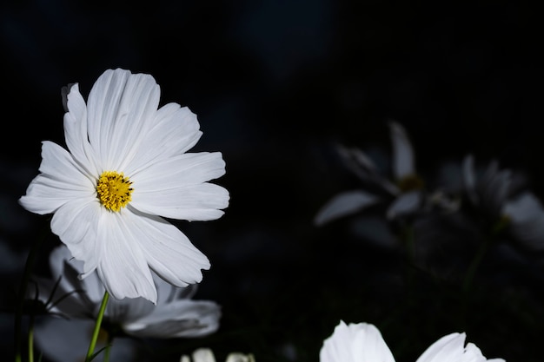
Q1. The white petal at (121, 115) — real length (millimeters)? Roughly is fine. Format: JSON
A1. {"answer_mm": 31}

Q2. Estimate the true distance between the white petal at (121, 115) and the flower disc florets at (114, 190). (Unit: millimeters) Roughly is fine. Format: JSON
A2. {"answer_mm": 24}

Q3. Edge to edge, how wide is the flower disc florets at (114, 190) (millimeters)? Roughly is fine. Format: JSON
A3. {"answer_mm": 13}

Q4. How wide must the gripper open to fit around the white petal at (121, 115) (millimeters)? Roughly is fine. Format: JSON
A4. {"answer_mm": 20}

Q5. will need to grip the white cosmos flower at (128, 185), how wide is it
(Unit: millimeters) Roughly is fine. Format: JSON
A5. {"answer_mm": 72}

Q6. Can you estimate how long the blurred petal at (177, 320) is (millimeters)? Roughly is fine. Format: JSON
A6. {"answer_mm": 35}

